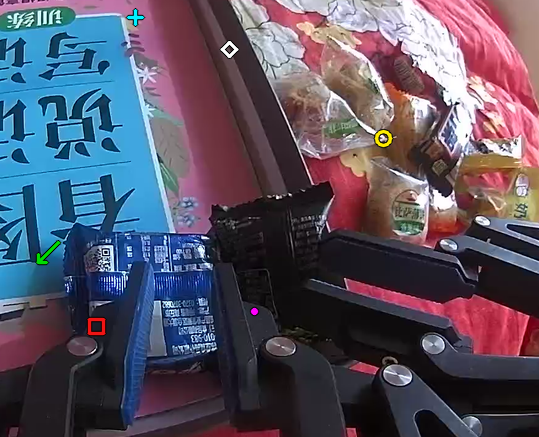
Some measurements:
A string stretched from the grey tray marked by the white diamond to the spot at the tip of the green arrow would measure 16 centimetres.
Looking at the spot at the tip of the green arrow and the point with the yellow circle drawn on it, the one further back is the point with the yellow circle drawn on it.
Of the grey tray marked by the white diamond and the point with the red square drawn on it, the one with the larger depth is the grey tray marked by the white diamond.
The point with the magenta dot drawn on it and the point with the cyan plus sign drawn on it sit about 20 centimetres from each other.
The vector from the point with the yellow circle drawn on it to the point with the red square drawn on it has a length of 17 centimetres.
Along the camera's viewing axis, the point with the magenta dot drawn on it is 10 centimetres out.
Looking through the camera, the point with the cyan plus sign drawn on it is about 21 centimetres away.
